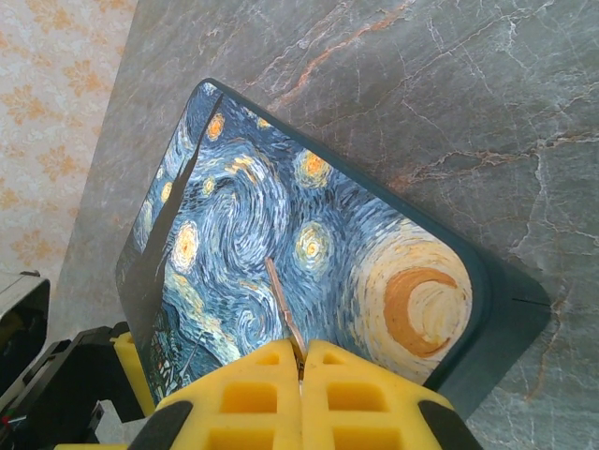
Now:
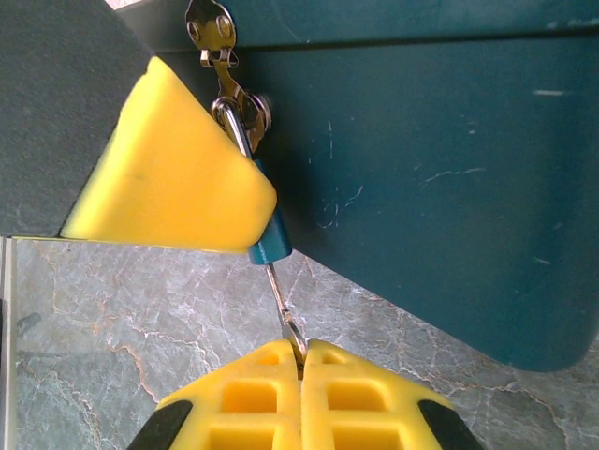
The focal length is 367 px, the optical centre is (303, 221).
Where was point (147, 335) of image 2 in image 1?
out of view
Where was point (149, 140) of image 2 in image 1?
out of view
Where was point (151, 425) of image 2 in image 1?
on the gripper
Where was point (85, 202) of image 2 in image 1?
out of view
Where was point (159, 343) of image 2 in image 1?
out of view
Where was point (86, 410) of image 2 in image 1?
out of view
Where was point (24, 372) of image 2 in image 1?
out of view
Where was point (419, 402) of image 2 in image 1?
on the gripper
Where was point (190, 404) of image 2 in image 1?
on the gripper
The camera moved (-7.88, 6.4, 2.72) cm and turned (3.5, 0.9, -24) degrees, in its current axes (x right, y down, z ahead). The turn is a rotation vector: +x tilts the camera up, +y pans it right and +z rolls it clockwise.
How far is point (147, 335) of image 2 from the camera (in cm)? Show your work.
Same point in image 1: out of view, so can't triangulate
Depth ~ 23.4 cm
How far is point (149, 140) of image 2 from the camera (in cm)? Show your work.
Same point in image 1: out of view, so can't triangulate
Depth ~ 6.5 cm
